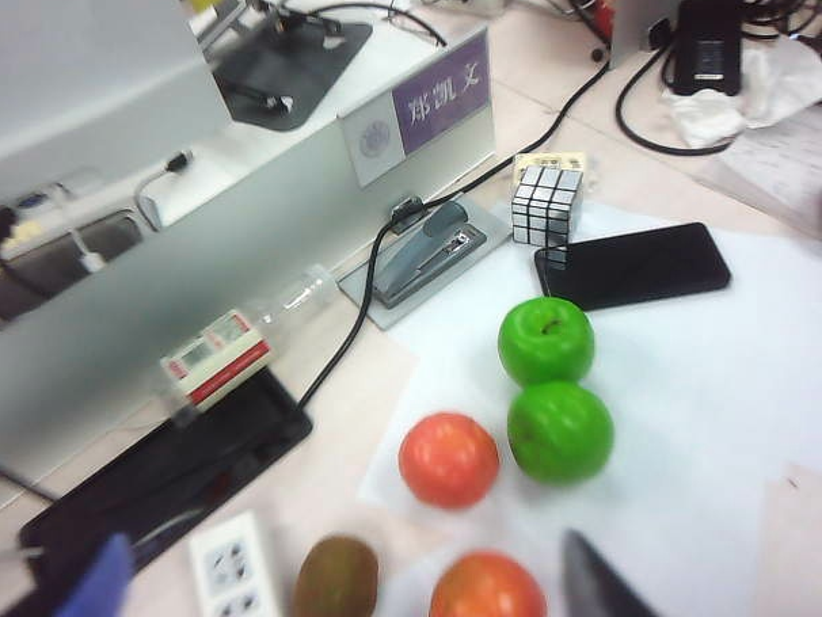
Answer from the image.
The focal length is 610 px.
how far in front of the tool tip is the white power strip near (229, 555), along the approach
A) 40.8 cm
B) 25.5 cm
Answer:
B)
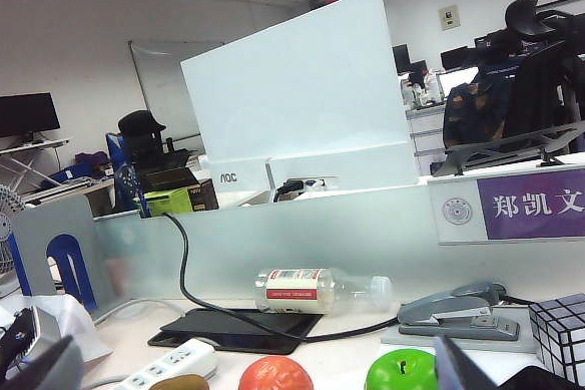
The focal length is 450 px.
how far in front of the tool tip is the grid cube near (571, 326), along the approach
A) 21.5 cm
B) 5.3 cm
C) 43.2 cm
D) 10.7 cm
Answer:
A)
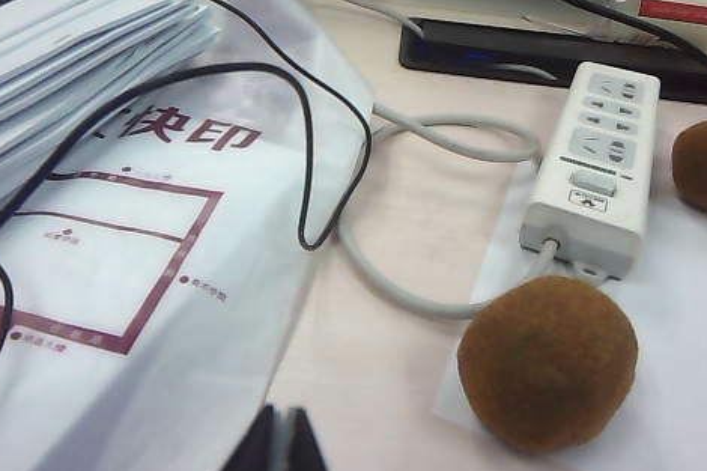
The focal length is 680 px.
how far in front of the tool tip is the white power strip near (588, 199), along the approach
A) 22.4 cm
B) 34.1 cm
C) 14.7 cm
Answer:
A)
